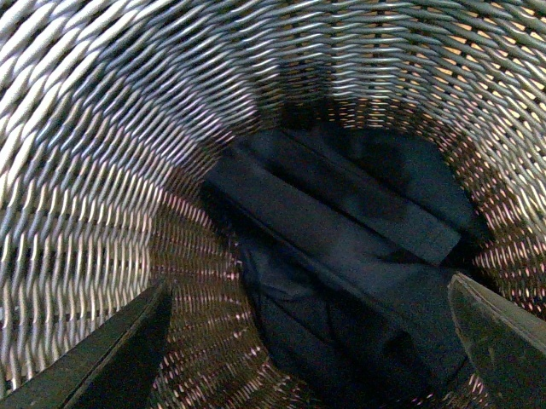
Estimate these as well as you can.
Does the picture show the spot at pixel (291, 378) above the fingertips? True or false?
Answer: false
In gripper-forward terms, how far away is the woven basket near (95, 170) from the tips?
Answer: roughly 0.164 m
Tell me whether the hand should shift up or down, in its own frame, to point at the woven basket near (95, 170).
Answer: down
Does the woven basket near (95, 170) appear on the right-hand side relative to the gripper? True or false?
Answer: false
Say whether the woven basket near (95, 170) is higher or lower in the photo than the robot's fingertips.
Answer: higher
